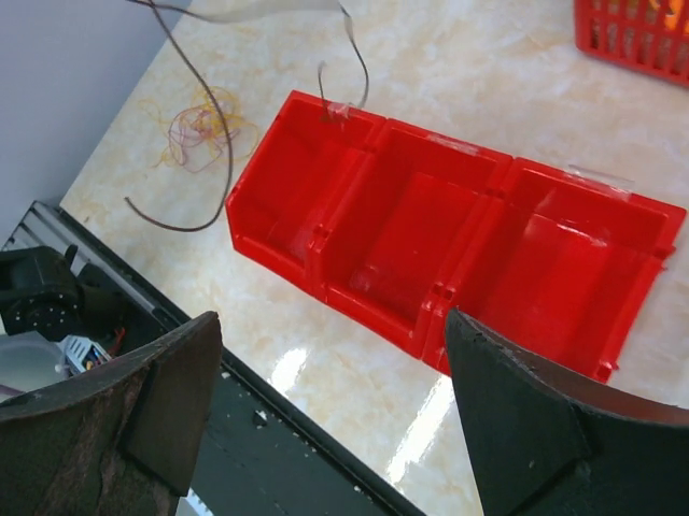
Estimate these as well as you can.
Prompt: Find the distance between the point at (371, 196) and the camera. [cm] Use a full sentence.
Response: Measured from the camera, the point at (371, 196) is 39.9cm away.

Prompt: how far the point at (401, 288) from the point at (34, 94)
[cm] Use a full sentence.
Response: Between the point at (401, 288) and the point at (34, 94), the distance is 63.4cm.

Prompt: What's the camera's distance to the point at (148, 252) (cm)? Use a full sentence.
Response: The camera sees the point at (148, 252) at a depth of 56.8cm.

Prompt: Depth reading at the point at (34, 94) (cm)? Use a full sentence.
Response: In this image, the depth of the point at (34, 94) is roughly 63.2cm.

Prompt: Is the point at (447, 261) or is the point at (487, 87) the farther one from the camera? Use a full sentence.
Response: Seen from the camera, of the point at (447, 261) and the point at (487, 87) the further one is the point at (487, 87).

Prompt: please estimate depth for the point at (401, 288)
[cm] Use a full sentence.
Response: The z-distance from the camera to the point at (401, 288) is 41.4cm.

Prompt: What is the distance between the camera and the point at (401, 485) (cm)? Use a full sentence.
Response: Relative to the camera, the point at (401, 485) sits at a depth of 36.8cm.

